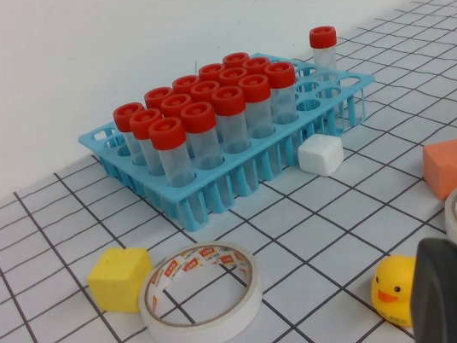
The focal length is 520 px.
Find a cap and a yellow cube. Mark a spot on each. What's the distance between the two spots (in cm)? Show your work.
Cap: pixel (323, 37), depth ≈ 54.6 cm
Yellow cube: pixel (116, 278), depth ≈ 37.5 cm
Gap in the image plane ≈ 26.9 cm
Depth gap = 54.6 − 37.5 = 17.1 cm
Total distance = √(gap in the image plane² + depth gap²) = √(26.9² + 17.1²) = 31.9 cm
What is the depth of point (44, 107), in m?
0.572
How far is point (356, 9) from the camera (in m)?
0.860
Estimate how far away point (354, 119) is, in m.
0.571
